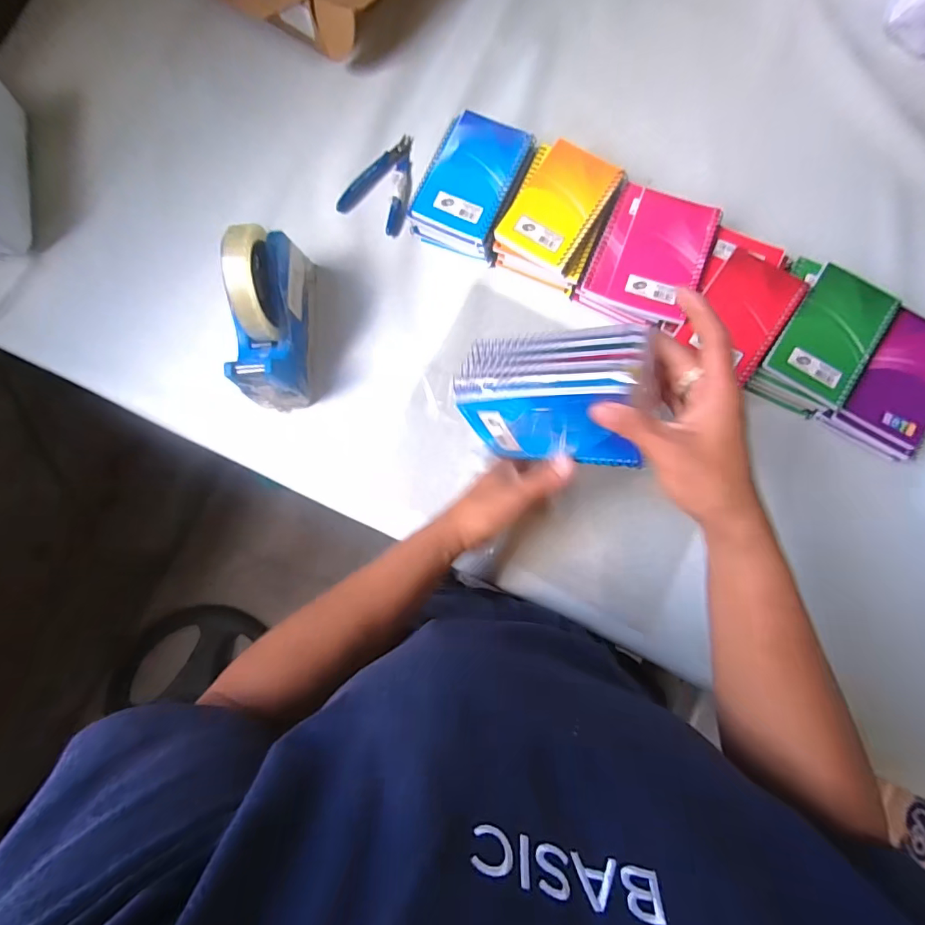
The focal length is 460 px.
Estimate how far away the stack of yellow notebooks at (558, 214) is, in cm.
49.6
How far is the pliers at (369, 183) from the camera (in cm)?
52.1
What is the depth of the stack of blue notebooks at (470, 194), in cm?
50.2
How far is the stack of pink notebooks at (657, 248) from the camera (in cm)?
48.4
